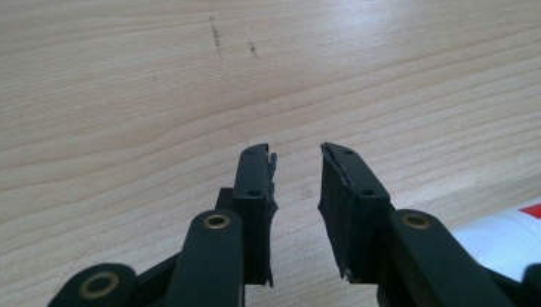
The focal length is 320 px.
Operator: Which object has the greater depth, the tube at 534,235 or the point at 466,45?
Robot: The point at 466,45.
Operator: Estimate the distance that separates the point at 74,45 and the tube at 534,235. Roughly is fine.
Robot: ~258 mm.
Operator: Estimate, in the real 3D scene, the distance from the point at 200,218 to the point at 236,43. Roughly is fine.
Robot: ~160 mm.
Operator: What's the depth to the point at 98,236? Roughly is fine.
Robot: ~146 mm.
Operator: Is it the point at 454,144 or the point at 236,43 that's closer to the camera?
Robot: The point at 454,144.
